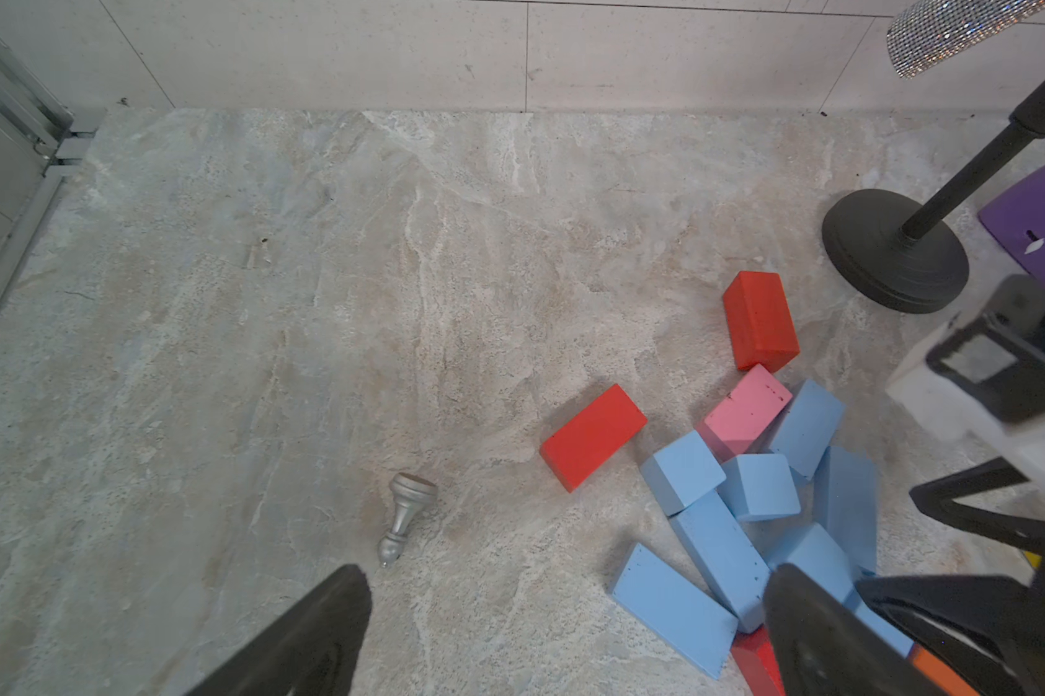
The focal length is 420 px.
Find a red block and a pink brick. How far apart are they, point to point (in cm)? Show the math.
Red block: pixel (608, 423), depth ~ 23.9 cm
Pink brick: pixel (740, 418), depth ~ 25.0 cm
Gap in the image plane ~ 8.1 cm
Depth gap = 25.0 - 23.9 = 1.1 cm
Total distance = sqrt(gap in the image plane**2 + depth gap**2) = sqrt(8.1**2 + 1.1**2) = 8.2 cm
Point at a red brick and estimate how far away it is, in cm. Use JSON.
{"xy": [753, 651], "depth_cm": 19.0}
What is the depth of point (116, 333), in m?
0.243
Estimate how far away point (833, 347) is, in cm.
29.5
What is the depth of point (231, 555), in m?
0.202
